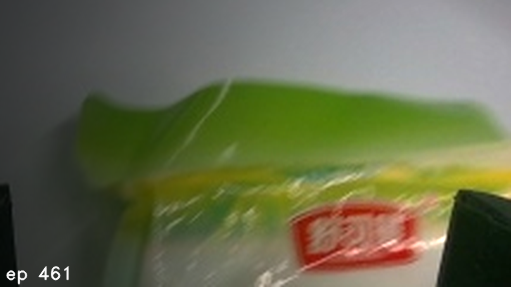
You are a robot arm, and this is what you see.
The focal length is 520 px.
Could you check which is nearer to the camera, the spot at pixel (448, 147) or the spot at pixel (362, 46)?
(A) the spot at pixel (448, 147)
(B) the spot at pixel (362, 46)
A
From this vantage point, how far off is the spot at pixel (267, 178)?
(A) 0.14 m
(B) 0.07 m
A
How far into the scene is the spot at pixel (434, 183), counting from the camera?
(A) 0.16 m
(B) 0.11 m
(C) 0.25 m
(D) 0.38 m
A
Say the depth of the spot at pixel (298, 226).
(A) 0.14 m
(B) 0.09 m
A
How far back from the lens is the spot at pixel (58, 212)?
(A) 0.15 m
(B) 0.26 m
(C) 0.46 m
A
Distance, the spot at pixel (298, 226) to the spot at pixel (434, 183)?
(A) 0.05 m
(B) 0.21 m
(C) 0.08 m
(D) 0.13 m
A
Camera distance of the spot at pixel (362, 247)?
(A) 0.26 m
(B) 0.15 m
B
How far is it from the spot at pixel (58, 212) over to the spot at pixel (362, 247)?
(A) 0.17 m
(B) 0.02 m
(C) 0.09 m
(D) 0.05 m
C
